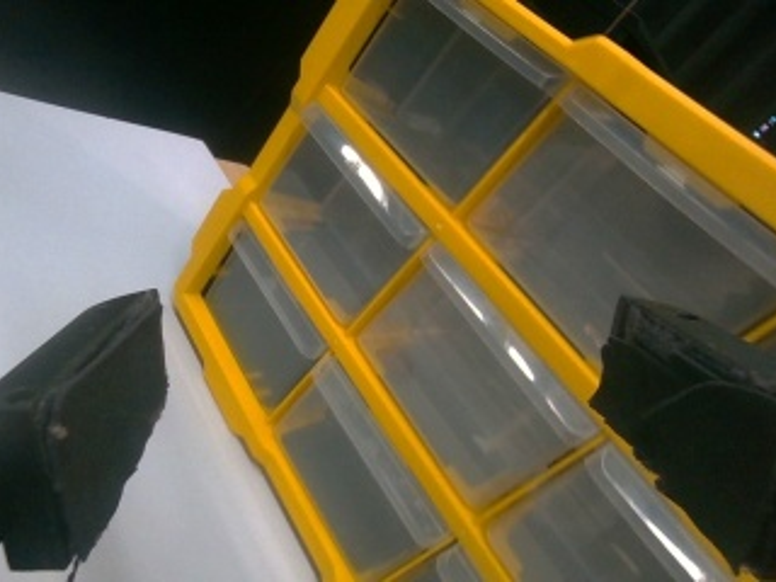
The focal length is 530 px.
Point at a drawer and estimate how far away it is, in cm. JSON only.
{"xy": [498, 418], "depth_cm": 25.8}
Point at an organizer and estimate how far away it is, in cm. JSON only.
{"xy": [491, 183], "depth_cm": 25.6}
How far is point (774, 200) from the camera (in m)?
0.18
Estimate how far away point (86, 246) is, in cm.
41.6
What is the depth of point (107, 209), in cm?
46.3
